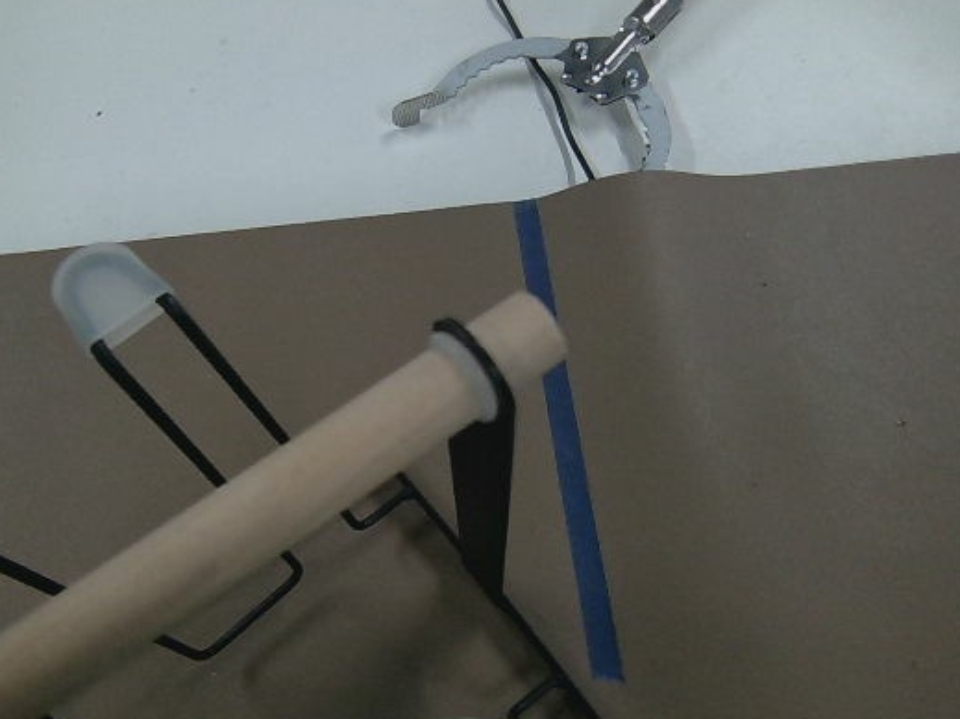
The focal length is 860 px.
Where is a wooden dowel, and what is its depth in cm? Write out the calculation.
Position in the image: (171, 575)
Edge pixels: (113, 559), (162, 631)
Size in pixels = sqrt((162 - 113)^2 + (631 - 559)^2) = 87 px
True size: about 1.3 cm
Distance from the camera = focal length * true size / size in pixels = 860 * 1.3 / 87 = 12.9 cm
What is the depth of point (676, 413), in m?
0.322
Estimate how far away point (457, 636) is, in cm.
29.3
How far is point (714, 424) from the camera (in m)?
0.320
